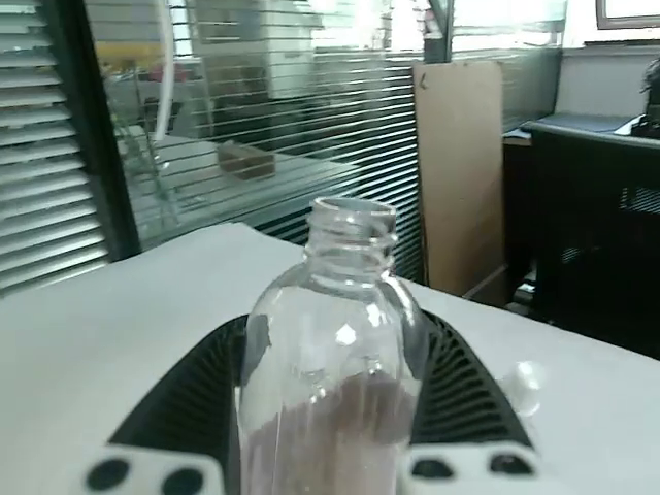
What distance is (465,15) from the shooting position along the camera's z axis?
1.268m

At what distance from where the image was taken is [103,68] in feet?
2.166

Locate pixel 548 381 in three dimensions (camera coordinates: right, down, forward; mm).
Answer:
(200, 125, 420)

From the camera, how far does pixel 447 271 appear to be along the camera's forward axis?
124.4 cm

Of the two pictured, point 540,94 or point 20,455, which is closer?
point 20,455

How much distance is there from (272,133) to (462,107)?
0.541 metres

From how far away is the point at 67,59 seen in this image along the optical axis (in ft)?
1.975

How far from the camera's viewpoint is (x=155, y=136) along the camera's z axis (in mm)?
732

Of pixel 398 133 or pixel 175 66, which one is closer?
pixel 175 66

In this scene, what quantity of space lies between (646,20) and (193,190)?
66.91 inches

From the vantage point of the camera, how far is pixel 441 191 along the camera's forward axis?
1162 millimetres

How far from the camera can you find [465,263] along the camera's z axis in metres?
1.316

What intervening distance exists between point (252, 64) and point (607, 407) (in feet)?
2.395

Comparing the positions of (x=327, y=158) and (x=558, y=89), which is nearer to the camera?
(x=327, y=158)

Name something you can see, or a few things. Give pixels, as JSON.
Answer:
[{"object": "open-necked bottle", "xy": [324, 392]}]

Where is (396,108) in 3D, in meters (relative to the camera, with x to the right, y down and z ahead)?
(0.176, -0.324, 1.144)

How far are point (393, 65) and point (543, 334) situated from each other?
801 millimetres

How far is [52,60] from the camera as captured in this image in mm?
607
